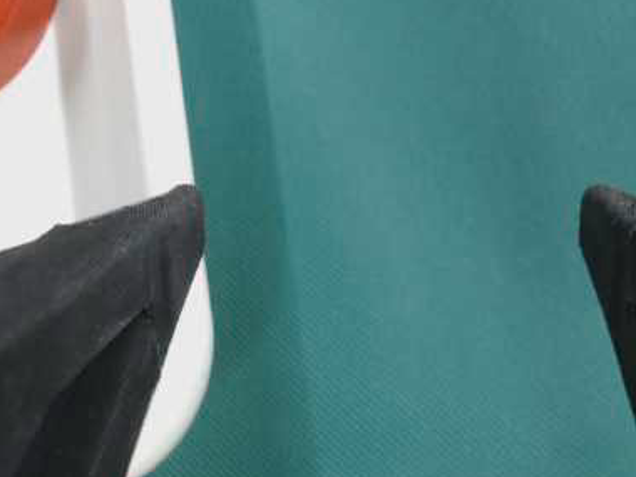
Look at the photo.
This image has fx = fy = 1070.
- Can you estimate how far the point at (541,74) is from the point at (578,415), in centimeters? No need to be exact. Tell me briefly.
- A string stretched from the point at (578,415) to the point at (541,74) would measure 8 centimeters.
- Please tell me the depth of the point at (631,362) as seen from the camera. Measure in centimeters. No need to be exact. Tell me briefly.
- Relative to the camera, the point at (631,362) sits at a depth of 14 centimeters.
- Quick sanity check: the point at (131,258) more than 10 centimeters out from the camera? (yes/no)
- yes
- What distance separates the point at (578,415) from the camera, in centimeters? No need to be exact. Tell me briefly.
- In this image, the depth of the point at (578,415) is roughly 24 centimeters.
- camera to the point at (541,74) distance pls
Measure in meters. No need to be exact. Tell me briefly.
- The point at (541,74) appears at a camera distance of 0.26 meters.
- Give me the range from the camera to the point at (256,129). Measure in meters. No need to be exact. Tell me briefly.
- Seen from the camera, the point at (256,129) lies at a depth of 0.27 meters.
